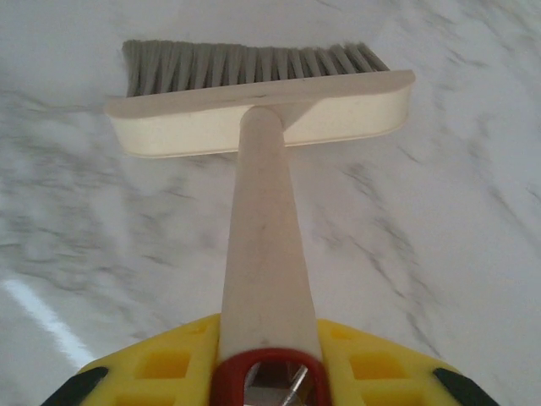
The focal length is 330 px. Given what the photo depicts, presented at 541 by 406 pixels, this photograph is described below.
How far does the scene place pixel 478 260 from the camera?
0.686ft

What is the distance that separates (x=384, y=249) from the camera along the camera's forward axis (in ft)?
0.668

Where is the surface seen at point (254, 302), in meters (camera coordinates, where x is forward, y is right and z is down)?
(0.078, -0.004, 0.023)

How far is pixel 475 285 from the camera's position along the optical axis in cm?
20.5

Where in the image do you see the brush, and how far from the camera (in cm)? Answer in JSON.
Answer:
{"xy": [262, 110], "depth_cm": 15.4}

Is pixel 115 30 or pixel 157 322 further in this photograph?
pixel 115 30

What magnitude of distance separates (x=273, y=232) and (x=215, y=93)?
93mm

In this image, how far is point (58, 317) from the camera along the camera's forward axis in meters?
0.174

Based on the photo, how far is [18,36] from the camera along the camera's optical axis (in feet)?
0.680

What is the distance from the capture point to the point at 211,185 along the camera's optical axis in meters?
0.200

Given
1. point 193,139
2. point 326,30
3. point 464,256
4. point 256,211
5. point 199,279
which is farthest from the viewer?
point 326,30

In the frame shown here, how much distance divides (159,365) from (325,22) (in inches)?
9.54

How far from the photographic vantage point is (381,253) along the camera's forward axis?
0.666 ft

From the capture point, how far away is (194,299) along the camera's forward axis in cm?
18.4

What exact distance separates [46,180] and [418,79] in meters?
0.250

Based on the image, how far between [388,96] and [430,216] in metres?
0.094

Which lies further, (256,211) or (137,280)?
(137,280)

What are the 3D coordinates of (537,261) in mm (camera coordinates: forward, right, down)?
(214, 173, 36)
